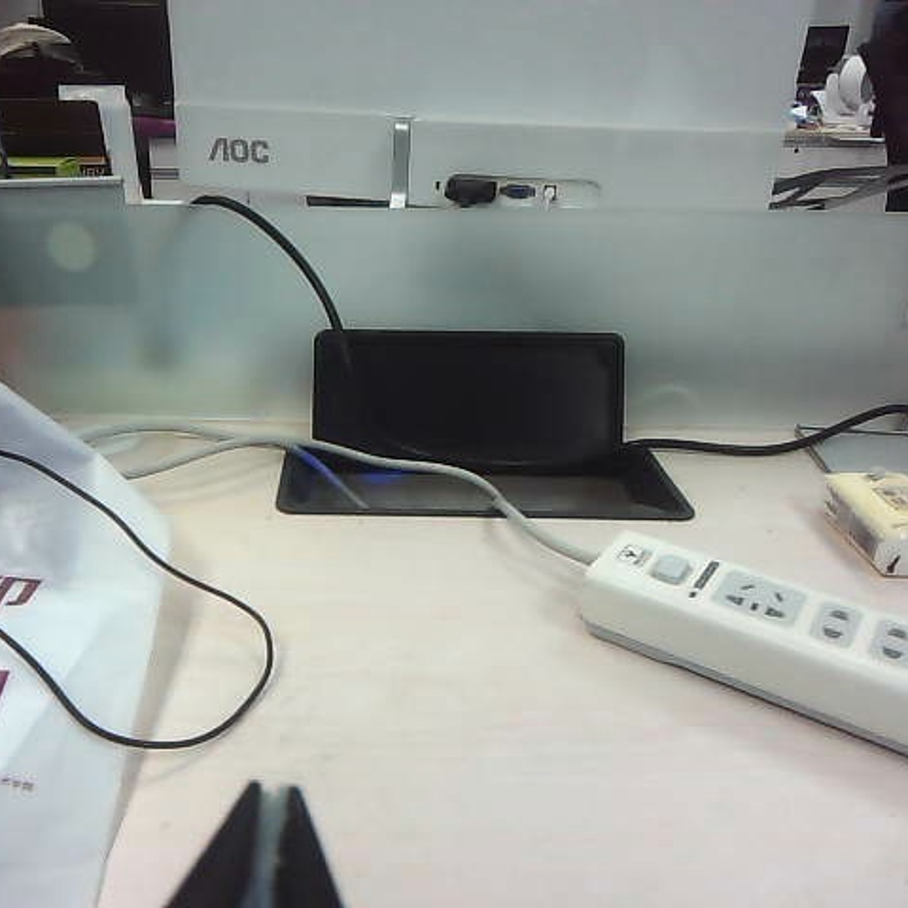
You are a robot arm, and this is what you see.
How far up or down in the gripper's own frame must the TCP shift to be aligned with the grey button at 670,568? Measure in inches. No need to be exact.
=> down 7 inches
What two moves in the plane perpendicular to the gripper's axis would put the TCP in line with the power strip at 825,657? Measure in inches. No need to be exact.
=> right 8 inches; down 7 inches
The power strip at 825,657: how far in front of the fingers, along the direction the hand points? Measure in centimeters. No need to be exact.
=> 21 centimeters
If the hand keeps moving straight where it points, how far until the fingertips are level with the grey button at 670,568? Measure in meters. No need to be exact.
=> 0.28 meters
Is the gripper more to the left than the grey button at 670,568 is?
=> yes
